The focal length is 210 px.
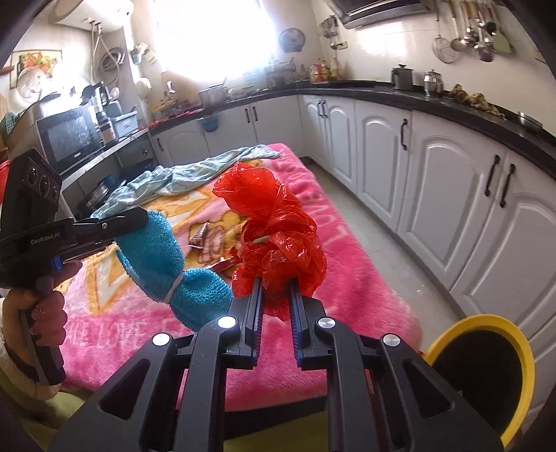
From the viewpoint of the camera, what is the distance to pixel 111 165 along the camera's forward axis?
4.328 feet

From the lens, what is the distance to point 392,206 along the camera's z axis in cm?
91.4

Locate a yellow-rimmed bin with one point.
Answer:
(521, 351)

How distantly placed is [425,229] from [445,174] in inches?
10.34

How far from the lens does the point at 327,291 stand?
26.5cm

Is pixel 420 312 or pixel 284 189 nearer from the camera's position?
pixel 284 189

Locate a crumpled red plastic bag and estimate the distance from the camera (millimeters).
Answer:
(275, 229), 128 millimeters

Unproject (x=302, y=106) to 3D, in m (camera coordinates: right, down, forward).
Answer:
(0.222, -1.012, 1.547)

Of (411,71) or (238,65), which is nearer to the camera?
(411,71)

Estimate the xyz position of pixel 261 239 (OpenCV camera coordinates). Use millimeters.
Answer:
(-9, 6, 127)

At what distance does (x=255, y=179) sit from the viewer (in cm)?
13.8

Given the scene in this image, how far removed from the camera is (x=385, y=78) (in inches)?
44.65

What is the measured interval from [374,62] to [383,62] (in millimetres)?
115

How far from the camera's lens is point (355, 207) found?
1297 mm

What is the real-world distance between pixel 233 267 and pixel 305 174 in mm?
317

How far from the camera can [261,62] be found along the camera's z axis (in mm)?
1688

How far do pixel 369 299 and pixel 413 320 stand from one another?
0.072 metres

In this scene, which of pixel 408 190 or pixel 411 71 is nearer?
pixel 408 190

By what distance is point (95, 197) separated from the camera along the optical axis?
2.684ft
